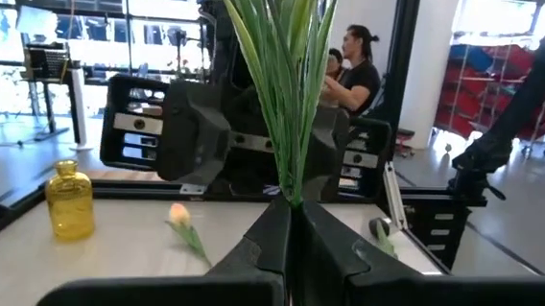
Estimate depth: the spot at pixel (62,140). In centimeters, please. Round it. 400 cm
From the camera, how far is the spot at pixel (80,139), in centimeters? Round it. 372 cm
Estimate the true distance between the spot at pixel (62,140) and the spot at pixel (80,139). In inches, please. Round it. 20 in
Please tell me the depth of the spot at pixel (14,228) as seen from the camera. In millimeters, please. 523 mm
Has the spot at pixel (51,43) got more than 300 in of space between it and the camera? no
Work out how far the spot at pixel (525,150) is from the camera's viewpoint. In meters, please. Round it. 4.18 m
